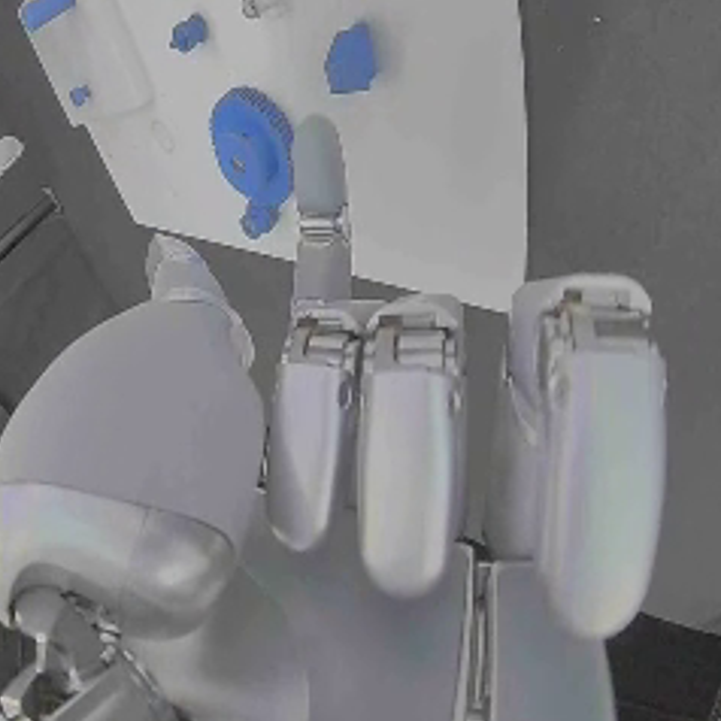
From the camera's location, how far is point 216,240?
1.023 ft

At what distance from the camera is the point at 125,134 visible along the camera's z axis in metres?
0.284

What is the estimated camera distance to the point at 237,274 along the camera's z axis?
0.325m

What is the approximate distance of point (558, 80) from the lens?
0.126 m

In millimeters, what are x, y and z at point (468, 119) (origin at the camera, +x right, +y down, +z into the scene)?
(44, -72, 148)

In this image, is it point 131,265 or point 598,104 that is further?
point 131,265

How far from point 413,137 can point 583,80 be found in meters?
0.071

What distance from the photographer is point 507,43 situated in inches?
4.79

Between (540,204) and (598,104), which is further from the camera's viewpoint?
(540,204)

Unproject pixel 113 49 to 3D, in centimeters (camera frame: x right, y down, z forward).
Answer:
(-15.5, -15.9, 19.9)

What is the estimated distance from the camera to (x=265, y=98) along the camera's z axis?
189mm

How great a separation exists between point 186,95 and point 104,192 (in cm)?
25.6

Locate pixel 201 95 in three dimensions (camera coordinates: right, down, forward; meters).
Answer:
(-0.093, -0.128, 0.213)

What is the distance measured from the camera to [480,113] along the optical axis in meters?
0.144

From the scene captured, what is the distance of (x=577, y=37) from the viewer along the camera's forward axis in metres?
0.114

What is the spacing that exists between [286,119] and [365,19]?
69mm

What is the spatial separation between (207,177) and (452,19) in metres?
0.202

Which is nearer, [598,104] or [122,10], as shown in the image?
[598,104]

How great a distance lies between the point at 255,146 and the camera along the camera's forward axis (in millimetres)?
198

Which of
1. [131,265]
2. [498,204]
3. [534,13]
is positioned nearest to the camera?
[534,13]

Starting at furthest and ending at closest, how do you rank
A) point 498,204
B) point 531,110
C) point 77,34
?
point 77,34
point 498,204
point 531,110

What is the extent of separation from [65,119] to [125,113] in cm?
16.5

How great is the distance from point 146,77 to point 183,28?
0.078m
